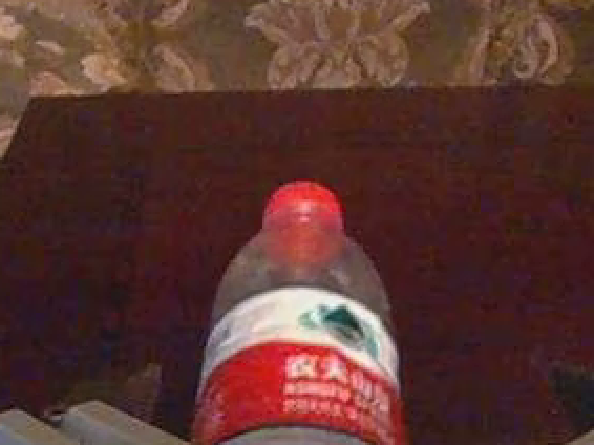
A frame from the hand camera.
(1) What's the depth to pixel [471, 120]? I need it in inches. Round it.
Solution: 19
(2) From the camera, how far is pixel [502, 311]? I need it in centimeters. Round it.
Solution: 35
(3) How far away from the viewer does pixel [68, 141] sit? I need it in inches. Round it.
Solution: 18
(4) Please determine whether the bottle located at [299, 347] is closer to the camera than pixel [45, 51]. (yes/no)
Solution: yes
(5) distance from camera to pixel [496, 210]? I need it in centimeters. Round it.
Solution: 41
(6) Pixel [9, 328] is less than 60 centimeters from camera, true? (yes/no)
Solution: yes
